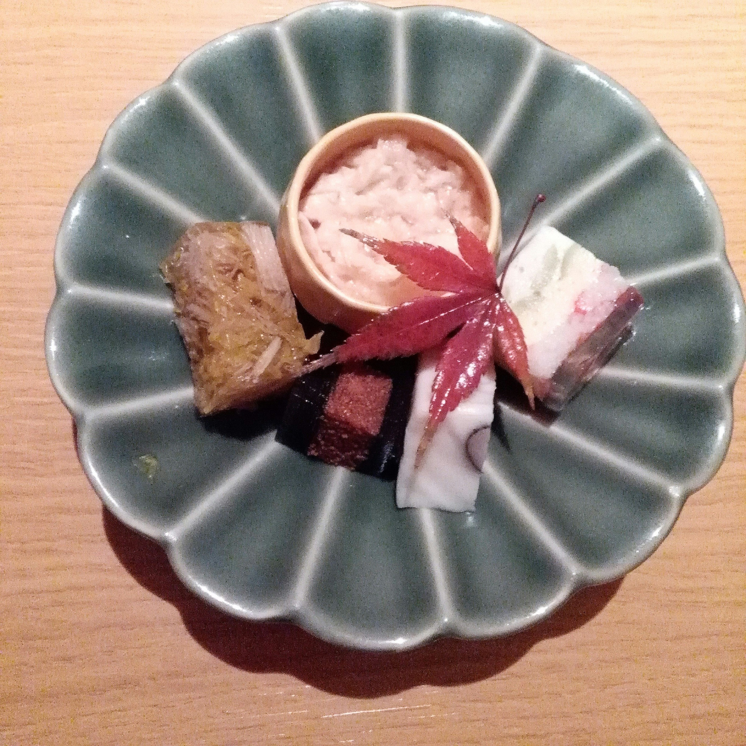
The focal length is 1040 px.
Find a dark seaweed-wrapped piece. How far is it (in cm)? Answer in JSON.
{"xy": [351, 415], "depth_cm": 25.1}
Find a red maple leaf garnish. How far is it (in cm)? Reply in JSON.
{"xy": [443, 318], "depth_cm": 25.2}
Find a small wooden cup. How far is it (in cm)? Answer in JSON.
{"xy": [321, 163], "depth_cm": 26.1}
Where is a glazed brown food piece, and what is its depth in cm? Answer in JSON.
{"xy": [235, 315], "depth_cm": 25.1}
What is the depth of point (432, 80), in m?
0.286
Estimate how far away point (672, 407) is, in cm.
26.2
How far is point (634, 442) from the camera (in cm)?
26.0
